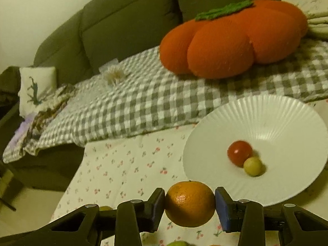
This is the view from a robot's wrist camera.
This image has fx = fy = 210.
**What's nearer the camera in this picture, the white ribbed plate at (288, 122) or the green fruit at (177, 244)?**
green fruit

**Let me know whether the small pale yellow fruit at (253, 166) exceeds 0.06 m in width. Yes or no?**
No

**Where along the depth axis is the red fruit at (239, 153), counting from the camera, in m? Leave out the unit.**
0.285

